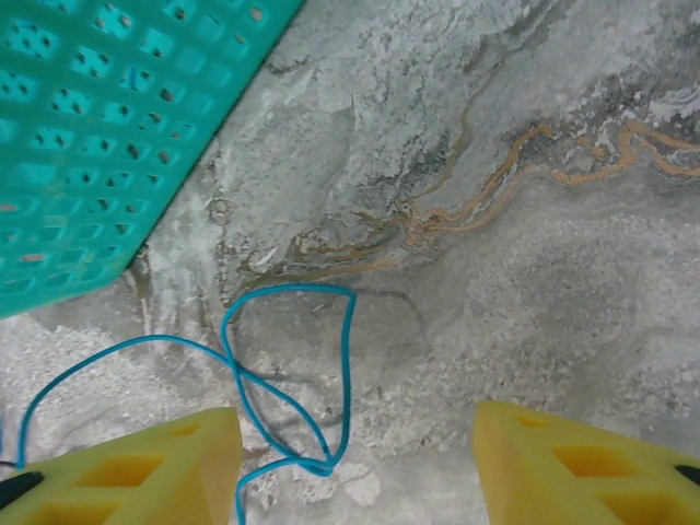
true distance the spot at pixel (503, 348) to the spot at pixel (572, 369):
1.6 centimetres
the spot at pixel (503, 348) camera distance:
11.0 centimetres
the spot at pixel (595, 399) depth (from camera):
10.1 centimetres
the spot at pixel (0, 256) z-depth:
11.4 centimetres
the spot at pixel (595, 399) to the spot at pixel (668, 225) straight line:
4.4 centimetres
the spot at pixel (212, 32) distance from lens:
11.7 centimetres
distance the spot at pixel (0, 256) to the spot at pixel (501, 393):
13.8 centimetres
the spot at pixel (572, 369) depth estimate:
10.3 centimetres
